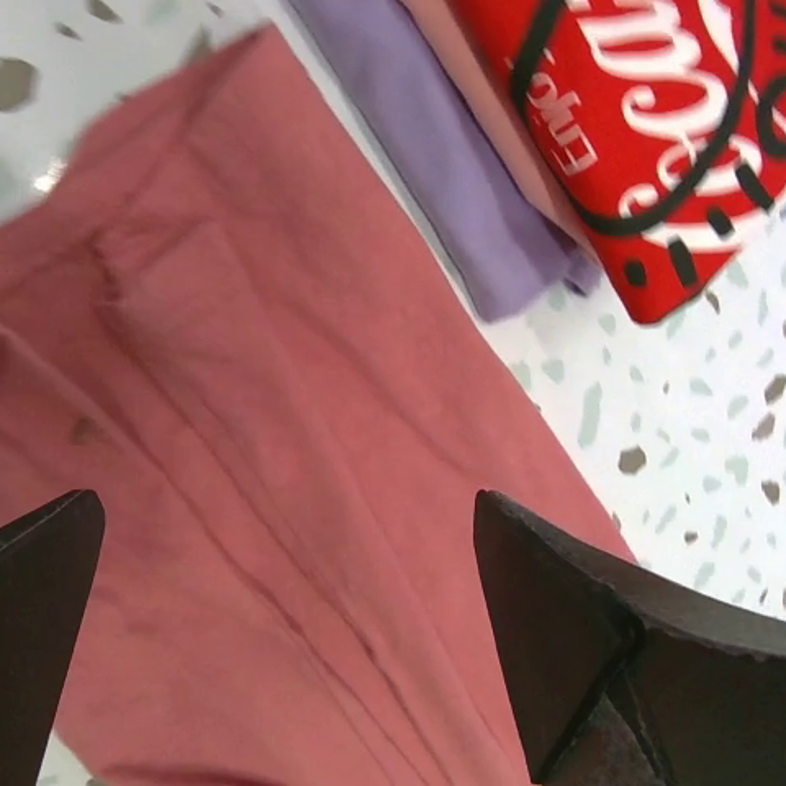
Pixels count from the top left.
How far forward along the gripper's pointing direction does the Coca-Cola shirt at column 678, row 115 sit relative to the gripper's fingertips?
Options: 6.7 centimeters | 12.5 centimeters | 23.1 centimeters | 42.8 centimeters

12.5 centimeters

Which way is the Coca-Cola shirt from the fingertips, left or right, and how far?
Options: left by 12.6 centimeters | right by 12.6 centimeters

right by 12.6 centimeters

